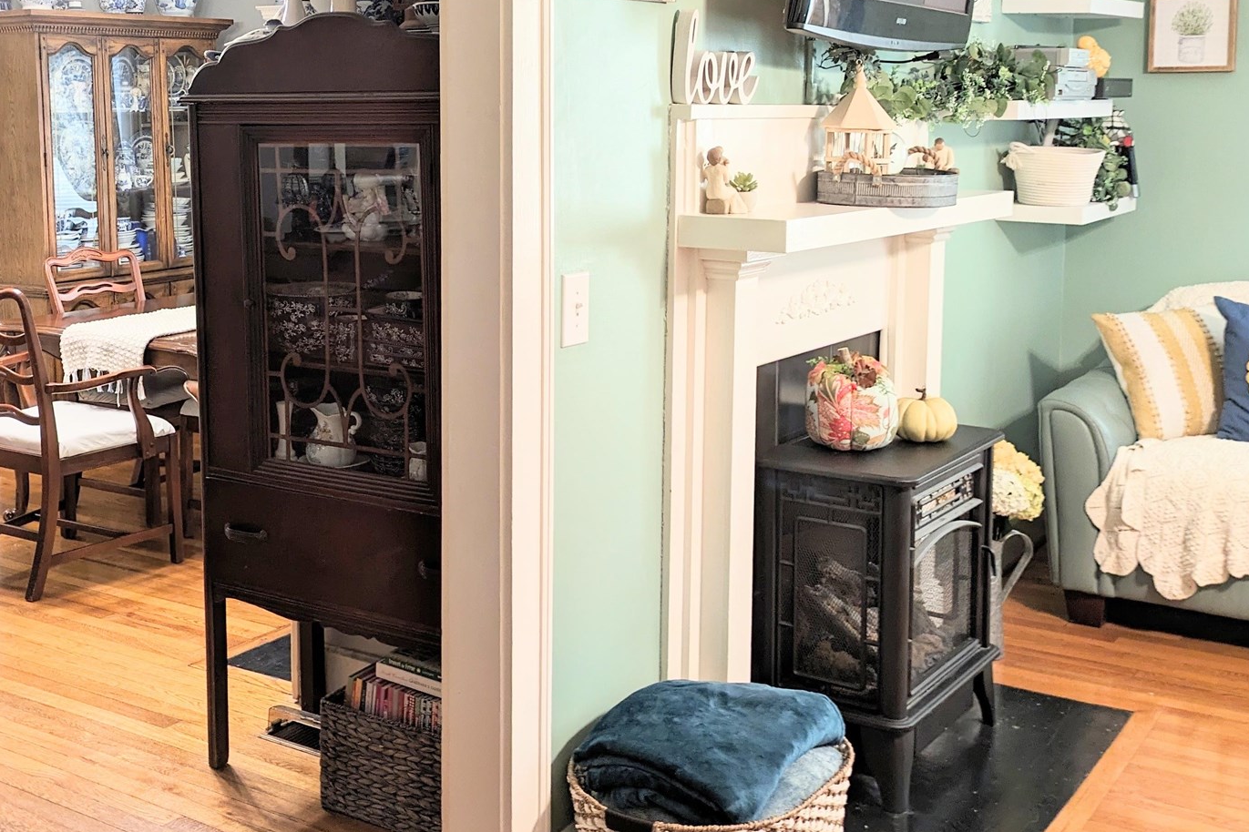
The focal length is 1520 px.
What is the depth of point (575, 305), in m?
2.732
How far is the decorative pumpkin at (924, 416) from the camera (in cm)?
361.4
